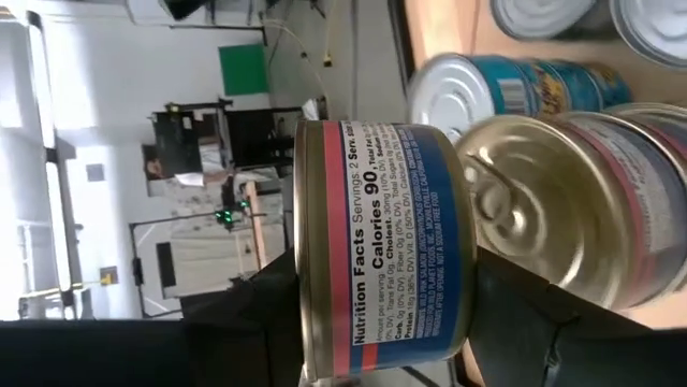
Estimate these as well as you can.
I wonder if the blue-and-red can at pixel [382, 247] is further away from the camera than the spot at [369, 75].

No

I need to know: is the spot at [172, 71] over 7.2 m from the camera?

No

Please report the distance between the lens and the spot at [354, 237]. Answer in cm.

7.8 cm

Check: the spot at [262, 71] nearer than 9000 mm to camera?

Yes

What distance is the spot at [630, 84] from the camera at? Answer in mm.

231 mm

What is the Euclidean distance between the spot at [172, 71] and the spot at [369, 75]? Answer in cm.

304.3 cm

